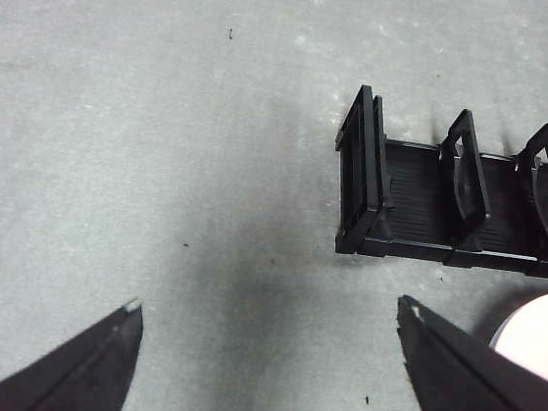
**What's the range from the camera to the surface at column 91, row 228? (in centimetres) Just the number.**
35.8

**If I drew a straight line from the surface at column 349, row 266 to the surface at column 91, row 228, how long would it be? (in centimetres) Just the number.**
21.4

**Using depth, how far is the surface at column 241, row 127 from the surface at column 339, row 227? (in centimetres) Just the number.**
13.5

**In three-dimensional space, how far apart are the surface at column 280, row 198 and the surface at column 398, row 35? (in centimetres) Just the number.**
27.1

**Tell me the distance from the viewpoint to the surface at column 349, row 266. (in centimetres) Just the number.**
37.6

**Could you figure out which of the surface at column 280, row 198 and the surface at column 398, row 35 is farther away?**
surface at column 398, row 35

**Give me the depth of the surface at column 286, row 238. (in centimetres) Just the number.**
37.9

